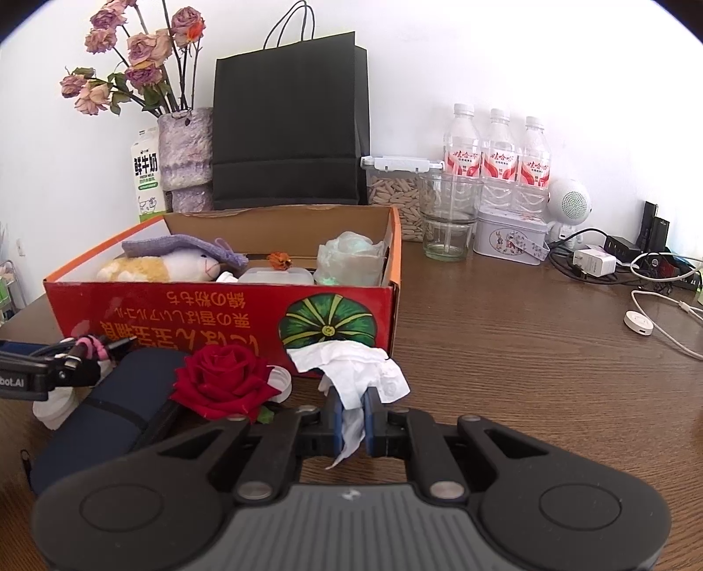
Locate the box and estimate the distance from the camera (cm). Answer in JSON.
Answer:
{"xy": [219, 316], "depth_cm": 19.5}

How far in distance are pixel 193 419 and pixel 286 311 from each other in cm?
9.0

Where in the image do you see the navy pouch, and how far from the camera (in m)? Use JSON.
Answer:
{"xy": [105, 412], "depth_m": 0.140}

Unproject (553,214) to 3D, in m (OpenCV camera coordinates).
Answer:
(0.337, -0.172, 0.455)

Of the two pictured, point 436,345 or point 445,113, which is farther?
point 445,113

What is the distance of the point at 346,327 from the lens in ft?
0.620

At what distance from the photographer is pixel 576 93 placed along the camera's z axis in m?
0.372

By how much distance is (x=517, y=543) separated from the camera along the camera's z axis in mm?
38

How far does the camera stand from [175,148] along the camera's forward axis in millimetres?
454

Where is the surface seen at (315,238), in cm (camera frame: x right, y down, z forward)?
(-4.7, -9.7, 39.6)

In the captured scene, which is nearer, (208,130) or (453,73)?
(453,73)

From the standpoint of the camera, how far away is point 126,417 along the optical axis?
0.140m

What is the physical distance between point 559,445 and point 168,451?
0.197 metres

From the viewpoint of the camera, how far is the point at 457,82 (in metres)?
0.426

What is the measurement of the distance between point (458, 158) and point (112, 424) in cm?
52.1

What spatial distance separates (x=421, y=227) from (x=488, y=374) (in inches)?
12.02

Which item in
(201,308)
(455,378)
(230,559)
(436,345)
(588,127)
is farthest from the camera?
(588,127)

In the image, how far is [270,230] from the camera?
0.396 metres

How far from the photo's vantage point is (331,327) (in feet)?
0.624
